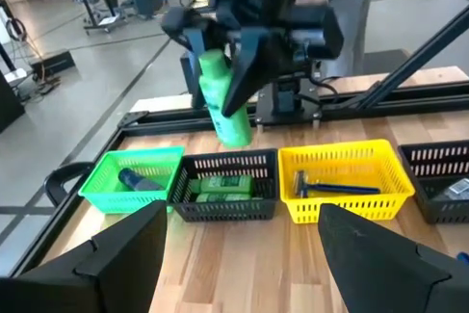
- sideways + vertical offset from gripper axis to the bright green mini bottle at 224,95
Round it.
- 0cm to the left; 2cm up
- how far is the bright green mini bottle at 224,95 in front of gripper along the direction its pointing
[A] 2cm [B] 9cm [C] 19cm [D] 4cm
- C
- Where does the yellow bin at 348,180 sit laterally compared with the fingertips?
[A] 18cm to the right [B] 18cm to the left
- A
- What distance along the pointing axis separates the jaws from the black bin at 227,188?
[A] 34cm [B] 10cm [C] 18cm
- A
- What depth does the camera see the yellow bin at 348,180 at?
[A] 46cm [B] 390cm [C] 192cm [D] 95cm
- A
